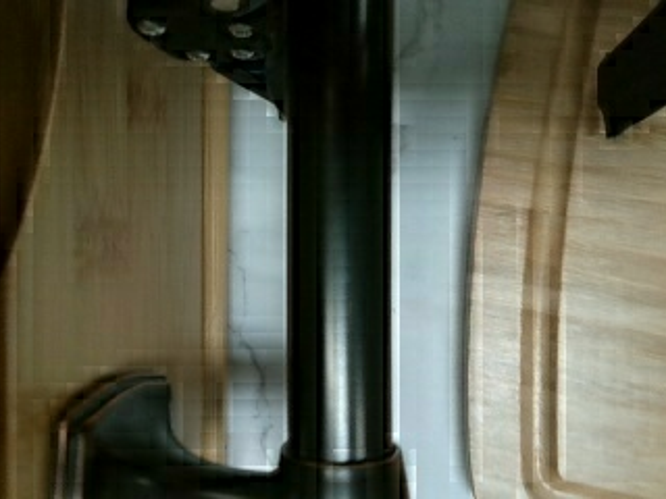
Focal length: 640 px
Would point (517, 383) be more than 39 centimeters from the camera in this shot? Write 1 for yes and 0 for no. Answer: 0
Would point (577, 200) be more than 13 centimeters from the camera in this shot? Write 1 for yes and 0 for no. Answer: 1
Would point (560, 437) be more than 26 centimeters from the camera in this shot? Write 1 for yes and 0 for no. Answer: 0
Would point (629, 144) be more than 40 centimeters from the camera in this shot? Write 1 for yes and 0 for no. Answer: 0
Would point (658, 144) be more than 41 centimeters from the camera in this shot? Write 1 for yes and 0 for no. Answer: 0
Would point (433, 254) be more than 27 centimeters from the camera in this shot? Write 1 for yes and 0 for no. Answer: 0
